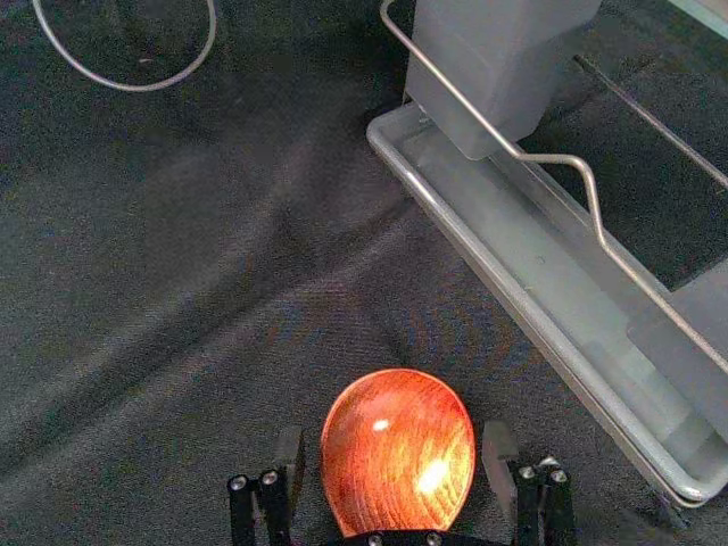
### Which is the more faraway one, the surface at (677, 257) or the surface at (65, 44)?
the surface at (65, 44)

### Where along the depth axis is the surface at (386, 289), counting from the camera? I need it in mm.
about 232 mm

### Which is nearer to us in this shot, the surface at (364, 164) or the surface at (556, 289)?
the surface at (556, 289)

### How much distance separates the camera from the surface at (567, 424)? I need it in mm.
about 203 mm

### How far off is the surface at (479, 305) from whoever took this picture? I need it in mm.
about 229 mm

